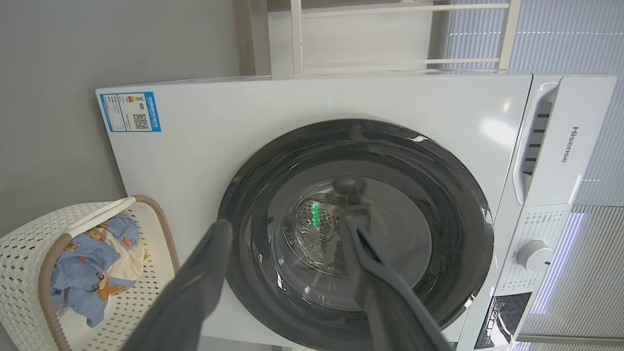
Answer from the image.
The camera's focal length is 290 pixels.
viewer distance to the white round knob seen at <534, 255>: 17.6 inches
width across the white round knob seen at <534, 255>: 2.2 inches
